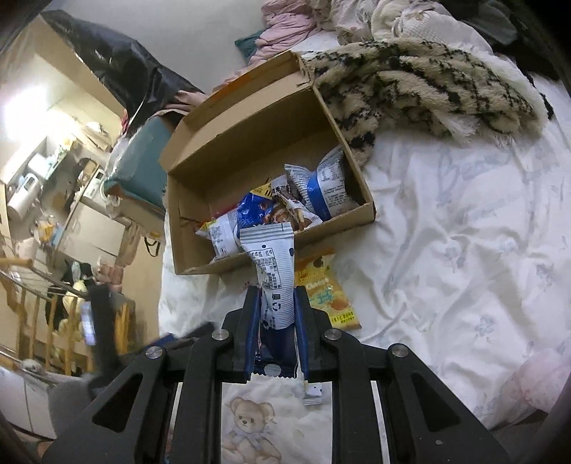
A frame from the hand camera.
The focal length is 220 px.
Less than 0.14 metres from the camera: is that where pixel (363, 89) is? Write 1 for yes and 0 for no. 0
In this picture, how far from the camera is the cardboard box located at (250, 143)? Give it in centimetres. 33 centimetres
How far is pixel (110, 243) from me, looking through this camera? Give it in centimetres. 215 centimetres
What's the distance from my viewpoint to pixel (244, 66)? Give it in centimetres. 122 centimetres
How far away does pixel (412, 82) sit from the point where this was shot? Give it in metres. 0.21 metres
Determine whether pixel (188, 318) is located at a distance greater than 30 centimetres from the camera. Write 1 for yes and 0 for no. 1
